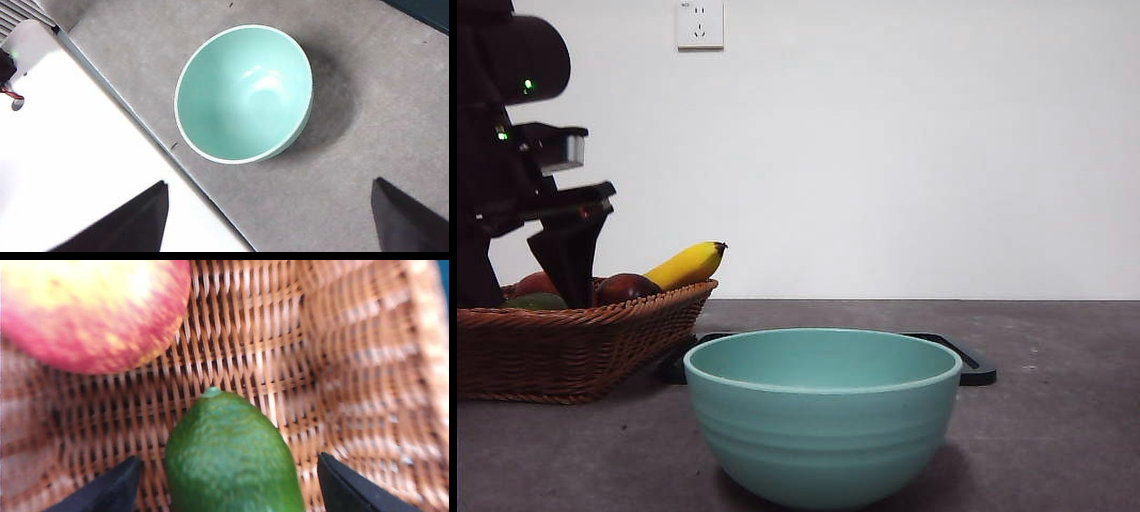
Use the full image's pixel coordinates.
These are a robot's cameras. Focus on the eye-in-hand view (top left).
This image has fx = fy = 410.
left or right the teal bowl near (244, 94) = Left
